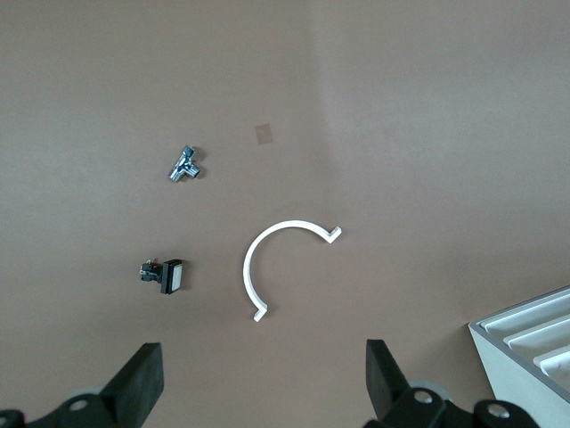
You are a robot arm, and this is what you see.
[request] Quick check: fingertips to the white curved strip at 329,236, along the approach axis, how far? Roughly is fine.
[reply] For the fingertips to be even with the white curved strip at 329,236, the arm must advance 38 cm.
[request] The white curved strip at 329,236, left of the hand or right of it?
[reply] The lateral correction needed for the white curved strip at 329,236 is to the right.
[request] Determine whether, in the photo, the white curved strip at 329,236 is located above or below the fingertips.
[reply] The white curved strip at 329,236 appears above the fingertips in the photo.
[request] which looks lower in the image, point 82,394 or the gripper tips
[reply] In the image, point 82,394 appears lower than the gripper tips.
